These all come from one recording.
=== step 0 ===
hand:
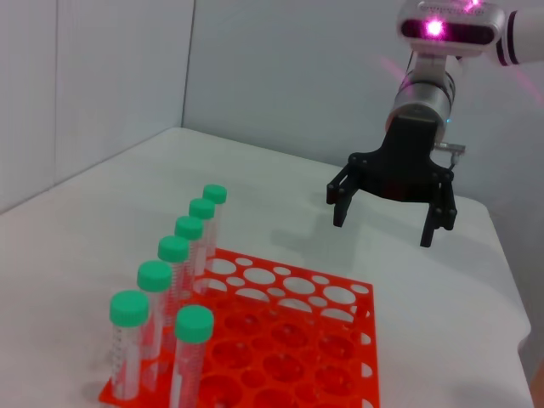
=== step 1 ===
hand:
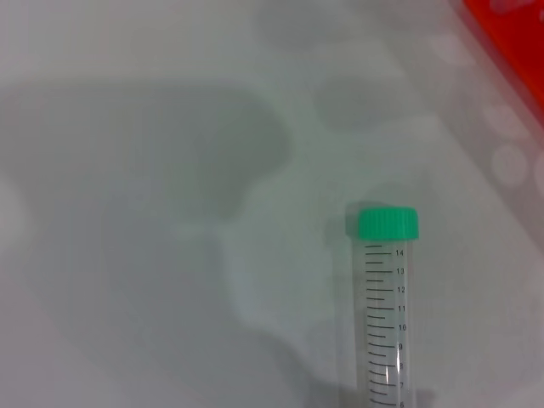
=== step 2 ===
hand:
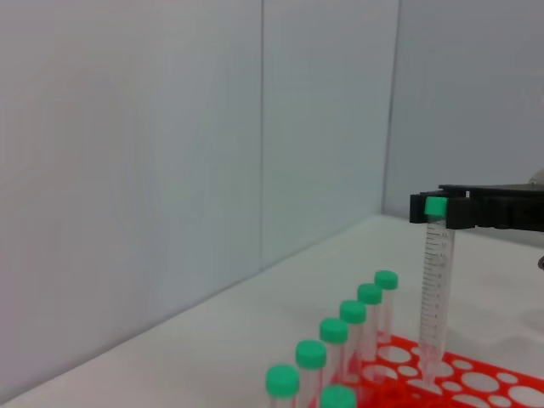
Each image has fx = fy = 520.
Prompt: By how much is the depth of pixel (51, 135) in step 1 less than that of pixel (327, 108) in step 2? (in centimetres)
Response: 62.2 cm

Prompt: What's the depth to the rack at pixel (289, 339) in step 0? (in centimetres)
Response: 40.5 cm

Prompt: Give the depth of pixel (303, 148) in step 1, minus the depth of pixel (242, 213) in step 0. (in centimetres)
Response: -49.0 cm

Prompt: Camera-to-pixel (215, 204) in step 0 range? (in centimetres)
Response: 45.3 cm

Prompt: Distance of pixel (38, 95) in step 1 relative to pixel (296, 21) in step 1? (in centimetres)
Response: 10.7 cm

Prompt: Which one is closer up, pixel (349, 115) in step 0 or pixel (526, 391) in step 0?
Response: pixel (526, 391) in step 0

